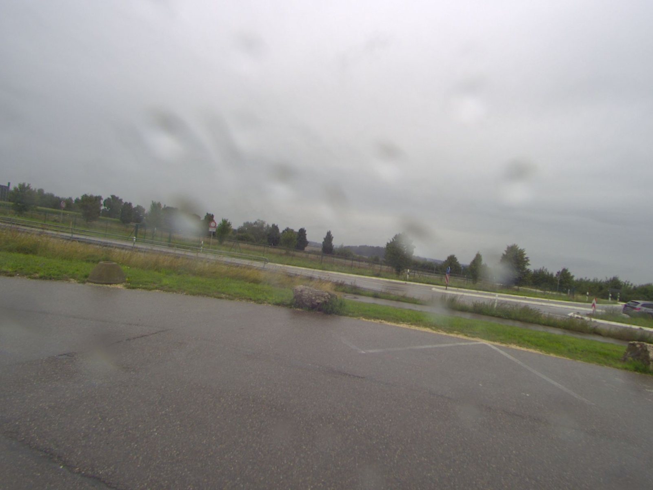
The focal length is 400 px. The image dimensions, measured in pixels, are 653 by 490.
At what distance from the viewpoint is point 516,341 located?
8.02m

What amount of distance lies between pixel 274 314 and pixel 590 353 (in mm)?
6412

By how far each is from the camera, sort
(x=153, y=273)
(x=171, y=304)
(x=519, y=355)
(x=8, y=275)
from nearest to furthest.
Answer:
1. (x=519, y=355)
2. (x=171, y=304)
3. (x=8, y=275)
4. (x=153, y=273)

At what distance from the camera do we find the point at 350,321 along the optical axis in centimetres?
808

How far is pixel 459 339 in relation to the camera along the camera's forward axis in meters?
7.75

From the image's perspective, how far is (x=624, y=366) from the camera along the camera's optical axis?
22.8 feet

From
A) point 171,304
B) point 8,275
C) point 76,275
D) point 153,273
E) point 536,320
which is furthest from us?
point 536,320

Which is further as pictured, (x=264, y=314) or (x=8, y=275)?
(x=8, y=275)

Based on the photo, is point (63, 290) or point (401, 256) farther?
point (401, 256)

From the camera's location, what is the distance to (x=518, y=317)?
20.0 m

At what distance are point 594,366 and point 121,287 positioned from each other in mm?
9413

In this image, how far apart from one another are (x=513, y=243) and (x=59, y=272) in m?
49.6

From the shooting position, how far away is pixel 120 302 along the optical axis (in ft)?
23.8

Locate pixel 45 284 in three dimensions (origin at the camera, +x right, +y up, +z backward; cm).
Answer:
(-542, -75, -807)

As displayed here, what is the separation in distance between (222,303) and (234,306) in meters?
0.39

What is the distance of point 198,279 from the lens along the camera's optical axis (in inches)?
436

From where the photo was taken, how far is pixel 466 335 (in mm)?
8179

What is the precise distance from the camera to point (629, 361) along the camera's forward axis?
7177 mm

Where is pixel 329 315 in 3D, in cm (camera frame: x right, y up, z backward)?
(8, -145, -859)

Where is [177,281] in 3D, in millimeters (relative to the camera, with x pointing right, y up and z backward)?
(-3678, -875, -10193)

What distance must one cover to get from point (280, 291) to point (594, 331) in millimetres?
16325

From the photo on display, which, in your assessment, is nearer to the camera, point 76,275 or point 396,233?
point 76,275

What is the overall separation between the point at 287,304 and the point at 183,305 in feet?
7.36
